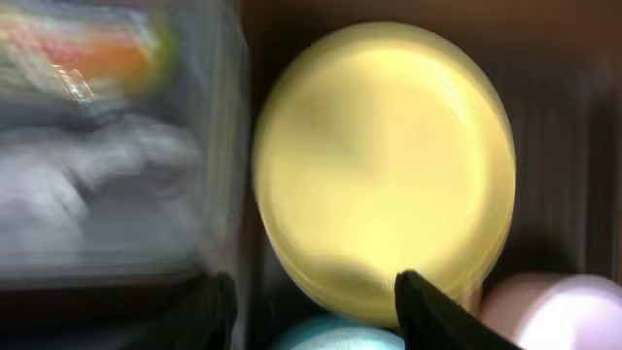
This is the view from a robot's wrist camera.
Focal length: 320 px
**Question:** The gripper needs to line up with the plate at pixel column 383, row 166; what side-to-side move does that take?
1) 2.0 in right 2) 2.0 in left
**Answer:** 1

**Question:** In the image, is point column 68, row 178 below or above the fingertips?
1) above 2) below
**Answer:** 1

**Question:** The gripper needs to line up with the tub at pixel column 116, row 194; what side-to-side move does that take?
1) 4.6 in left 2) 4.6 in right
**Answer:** 1

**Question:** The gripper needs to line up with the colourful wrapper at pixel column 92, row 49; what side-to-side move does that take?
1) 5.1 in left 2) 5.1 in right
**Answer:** 1

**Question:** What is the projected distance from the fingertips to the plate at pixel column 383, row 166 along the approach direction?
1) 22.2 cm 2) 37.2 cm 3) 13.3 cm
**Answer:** 3

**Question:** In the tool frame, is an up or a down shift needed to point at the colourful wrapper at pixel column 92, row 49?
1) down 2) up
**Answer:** 2

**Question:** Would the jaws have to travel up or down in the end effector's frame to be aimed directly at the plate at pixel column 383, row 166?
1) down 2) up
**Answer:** 1

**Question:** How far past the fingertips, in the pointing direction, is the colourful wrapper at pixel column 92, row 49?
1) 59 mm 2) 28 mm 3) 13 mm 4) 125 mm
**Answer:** 4

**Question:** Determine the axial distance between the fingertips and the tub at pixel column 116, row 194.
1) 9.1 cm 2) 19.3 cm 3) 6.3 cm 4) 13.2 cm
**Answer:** 1

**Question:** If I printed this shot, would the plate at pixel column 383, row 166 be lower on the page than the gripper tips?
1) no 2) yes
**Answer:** 1

